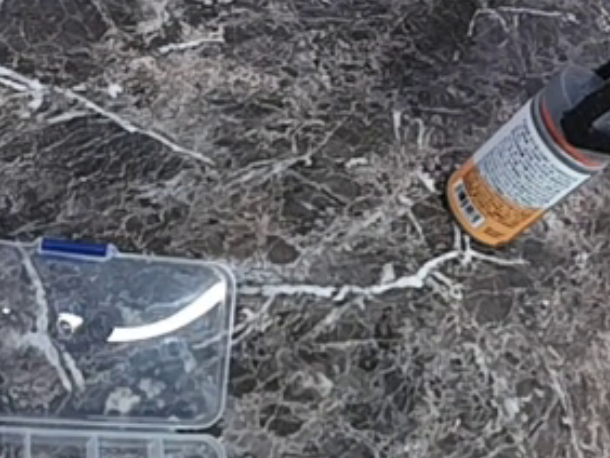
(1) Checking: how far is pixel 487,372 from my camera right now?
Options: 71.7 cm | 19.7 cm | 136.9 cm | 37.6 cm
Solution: 37.6 cm
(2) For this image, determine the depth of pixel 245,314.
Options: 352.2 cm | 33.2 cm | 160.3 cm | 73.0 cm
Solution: 33.2 cm
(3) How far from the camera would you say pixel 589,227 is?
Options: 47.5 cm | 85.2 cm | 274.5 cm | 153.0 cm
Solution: 47.5 cm
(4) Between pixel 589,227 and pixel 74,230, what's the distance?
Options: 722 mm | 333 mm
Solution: 333 mm
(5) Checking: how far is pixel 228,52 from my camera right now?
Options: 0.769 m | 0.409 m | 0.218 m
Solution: 0.409 m
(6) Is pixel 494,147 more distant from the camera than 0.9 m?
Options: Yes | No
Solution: No
